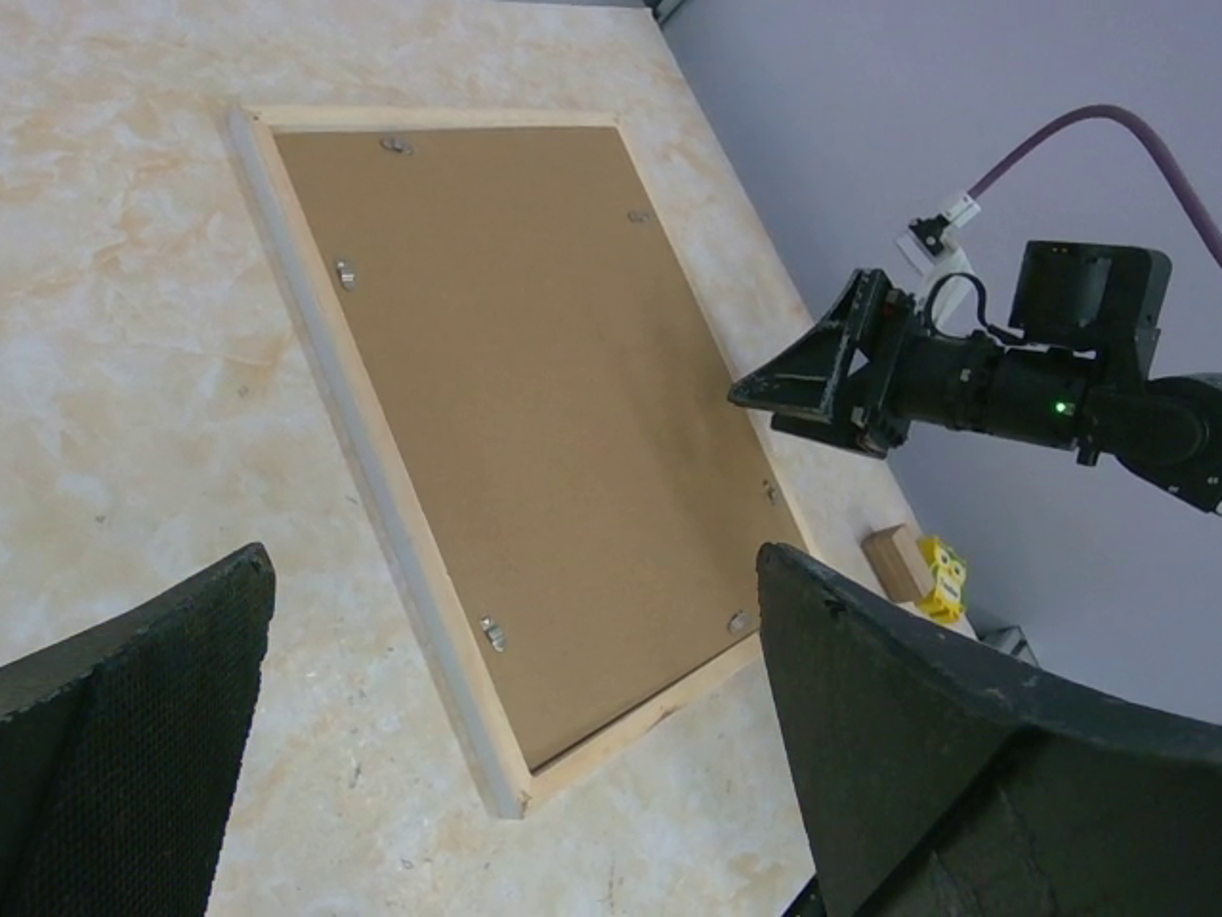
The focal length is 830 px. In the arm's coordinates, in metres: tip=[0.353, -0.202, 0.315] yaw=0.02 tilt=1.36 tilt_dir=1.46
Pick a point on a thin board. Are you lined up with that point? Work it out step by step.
Thin board: at (577, 447)
Going straight down, the gripper lands at: (179, 741)
Error right in the image ≈ 0.224 m
Error up in the image ≈ 0.205 m
Image right, in the arm's axes = (cos(yaw), sin(yaw)) = (cos(0.02), sin(0.02)) = (1.000, 0.020)
Image up, in the arm's axes = (-sin(yaw), cos(yaw)) = (-0.020, 1.000)
Move = error right · image right + error up · image up = 0.224 · (1.000, 0.020) + 0.205 · (-0.020, 1.000) = (0.220, 0.209) m
Goal = tip + move = (0.353, -0.202) + (0.220, 0.209) = (0.573, 0.007) m
Length of the move = √(0.220² + 0.209²) = 0.303 m
Lined up (within 0.02 m)? 0.303 ≥ 0.02, so no
